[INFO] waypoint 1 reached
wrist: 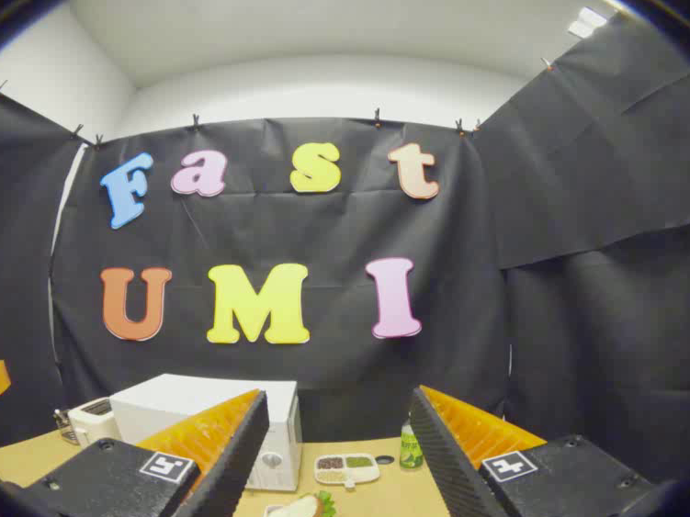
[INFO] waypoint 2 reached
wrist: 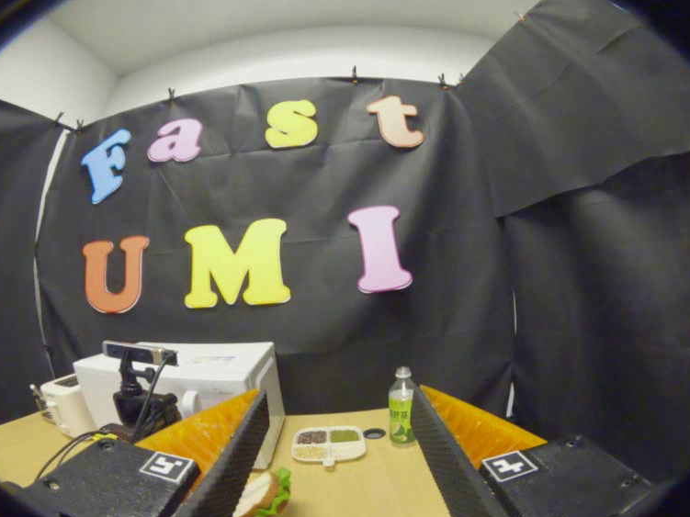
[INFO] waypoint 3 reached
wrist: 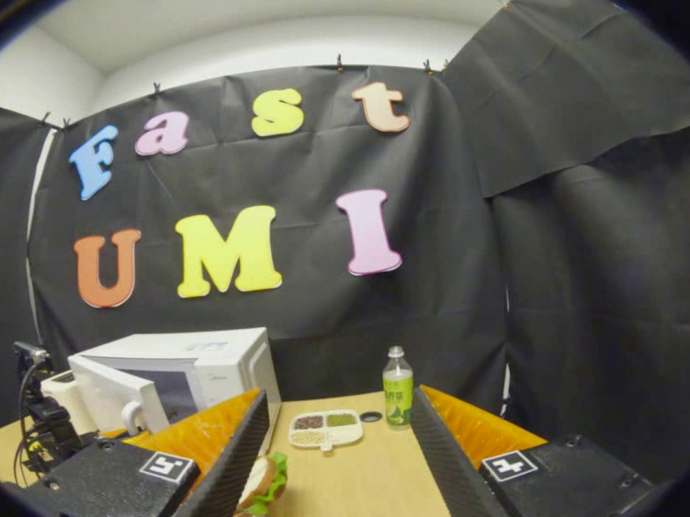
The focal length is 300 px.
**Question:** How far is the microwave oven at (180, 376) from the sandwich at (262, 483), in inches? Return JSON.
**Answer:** {"result_in": 11.8}

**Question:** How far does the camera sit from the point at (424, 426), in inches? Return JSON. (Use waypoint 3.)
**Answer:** {"result_in": 4.5}

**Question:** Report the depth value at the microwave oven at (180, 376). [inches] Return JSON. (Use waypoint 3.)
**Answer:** {"result_in": 17.4}

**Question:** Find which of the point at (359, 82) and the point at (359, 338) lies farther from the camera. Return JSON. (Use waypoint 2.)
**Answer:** {"result": "point at (359, 82)"}

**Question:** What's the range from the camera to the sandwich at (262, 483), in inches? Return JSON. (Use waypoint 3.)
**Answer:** {"result_in": 9.3}

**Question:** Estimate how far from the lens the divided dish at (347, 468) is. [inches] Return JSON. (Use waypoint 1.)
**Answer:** {"result_in": 21.9}

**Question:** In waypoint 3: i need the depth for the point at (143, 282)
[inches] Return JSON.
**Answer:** {"result_in": 31.7}

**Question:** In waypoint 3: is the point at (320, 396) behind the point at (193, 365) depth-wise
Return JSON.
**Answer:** {"result": true}

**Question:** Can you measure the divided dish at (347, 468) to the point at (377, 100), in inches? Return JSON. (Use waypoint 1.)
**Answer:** {"result_in": 77.9}

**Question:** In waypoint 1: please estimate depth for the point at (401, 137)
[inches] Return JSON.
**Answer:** {"result_in": 45.8}

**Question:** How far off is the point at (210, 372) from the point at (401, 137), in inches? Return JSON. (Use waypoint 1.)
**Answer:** {"result_in": 50.6}

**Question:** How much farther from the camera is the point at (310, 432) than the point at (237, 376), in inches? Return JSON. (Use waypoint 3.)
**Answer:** {"result_in": 3.8}

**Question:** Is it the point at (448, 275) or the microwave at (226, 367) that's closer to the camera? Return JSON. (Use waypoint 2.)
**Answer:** {"result": "microwave at (226, 367)"}

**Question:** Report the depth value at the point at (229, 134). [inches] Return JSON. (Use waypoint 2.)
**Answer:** {"result_in": 37.8}

